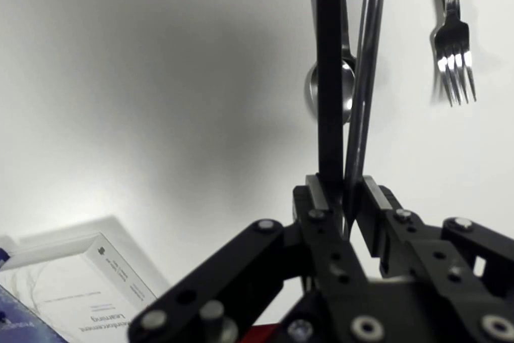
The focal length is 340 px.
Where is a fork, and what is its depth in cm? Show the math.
Position in the image: (452, 51)
Edges: (434, 44), (468, 40)
Size in the image = √((468 − 434)² + (44 − 40)²) = 34 px
Actual size ≈ 2.7 cm
Depth = focal length × actual size / size in the image = 340 × 2.7 / 34 = 27.0 cm
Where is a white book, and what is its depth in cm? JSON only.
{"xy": [82, 289], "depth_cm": 50.3}
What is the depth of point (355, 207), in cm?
16.5
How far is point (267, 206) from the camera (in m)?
0.416
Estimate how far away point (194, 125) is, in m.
0.367
